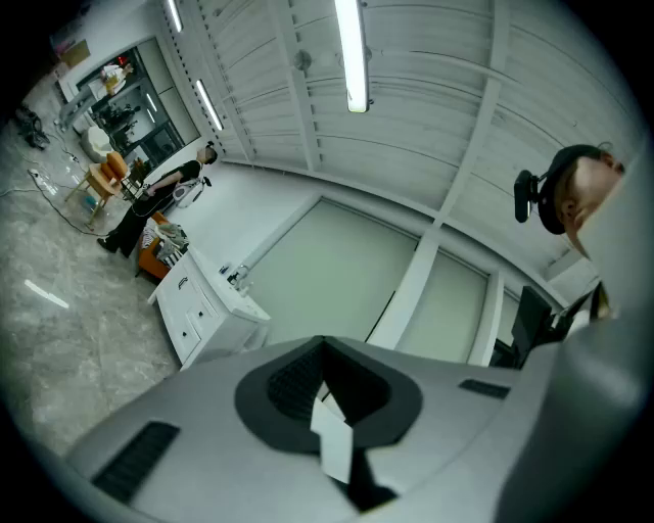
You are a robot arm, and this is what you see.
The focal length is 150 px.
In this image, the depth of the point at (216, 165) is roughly 3.69 metres.
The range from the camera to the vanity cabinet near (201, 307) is 0.96 metres.
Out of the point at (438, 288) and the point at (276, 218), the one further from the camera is the point at (276, 218).
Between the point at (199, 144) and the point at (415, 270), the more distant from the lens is the point at (199, 144).
